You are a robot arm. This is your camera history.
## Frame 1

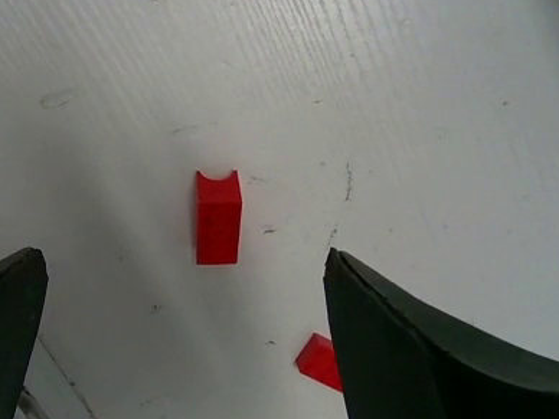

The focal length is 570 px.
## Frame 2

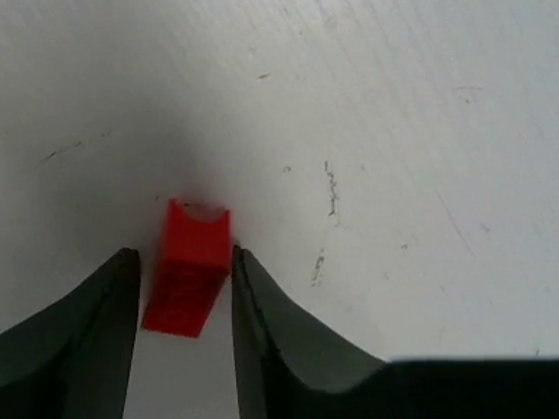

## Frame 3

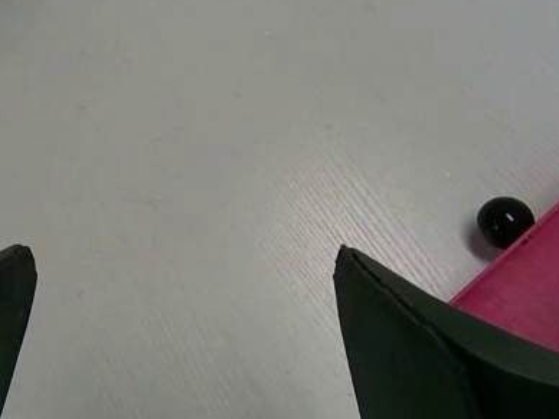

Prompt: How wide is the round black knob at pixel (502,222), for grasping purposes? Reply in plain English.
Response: Approximately 1.1 inches.

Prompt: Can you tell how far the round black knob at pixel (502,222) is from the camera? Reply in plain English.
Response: I'd estimate 12.6 inches.

